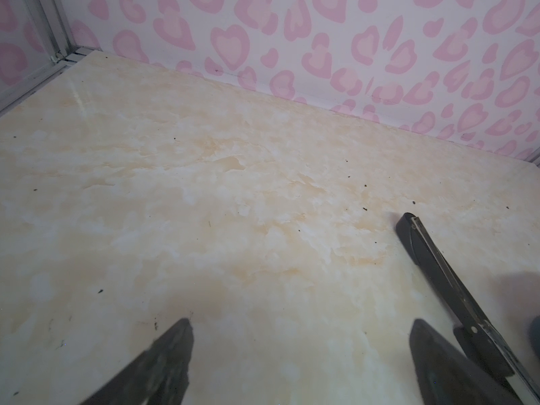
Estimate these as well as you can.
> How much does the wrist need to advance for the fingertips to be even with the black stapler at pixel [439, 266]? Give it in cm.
15.1 centimeters
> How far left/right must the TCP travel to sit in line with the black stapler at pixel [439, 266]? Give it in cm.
17.5 centimeters to the right
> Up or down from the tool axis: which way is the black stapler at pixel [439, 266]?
down
